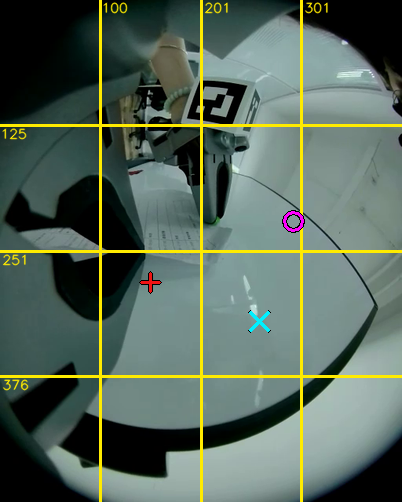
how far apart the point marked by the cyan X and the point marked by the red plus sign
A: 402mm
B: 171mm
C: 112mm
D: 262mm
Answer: C
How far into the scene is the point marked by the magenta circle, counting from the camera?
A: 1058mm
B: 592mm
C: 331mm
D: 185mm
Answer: C
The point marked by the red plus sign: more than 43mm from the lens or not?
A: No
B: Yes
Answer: B
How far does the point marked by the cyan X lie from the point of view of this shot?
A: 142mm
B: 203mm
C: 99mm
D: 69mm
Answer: C
